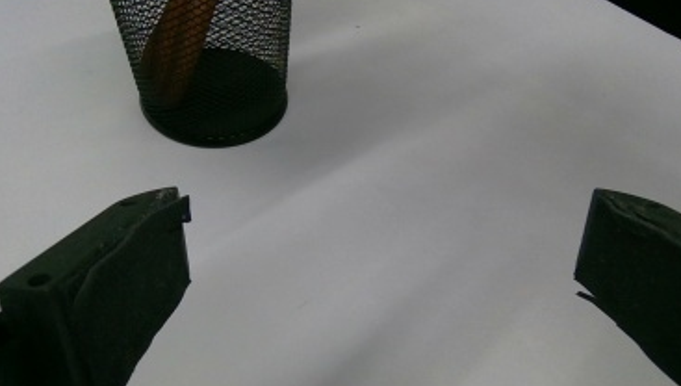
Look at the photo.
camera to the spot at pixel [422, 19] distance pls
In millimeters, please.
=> 340 mm
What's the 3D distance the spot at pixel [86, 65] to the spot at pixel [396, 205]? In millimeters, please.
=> 201 mm
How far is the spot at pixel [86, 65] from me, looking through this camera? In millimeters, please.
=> 246 mm
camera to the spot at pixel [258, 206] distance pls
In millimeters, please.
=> 203 mm
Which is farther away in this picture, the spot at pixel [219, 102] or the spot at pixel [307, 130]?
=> The spot at pixel [307, 130]
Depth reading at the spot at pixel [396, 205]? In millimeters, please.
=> 217 mm
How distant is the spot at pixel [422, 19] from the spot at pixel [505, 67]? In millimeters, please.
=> 82 mm
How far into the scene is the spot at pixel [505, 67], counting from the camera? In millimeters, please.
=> 315 mm
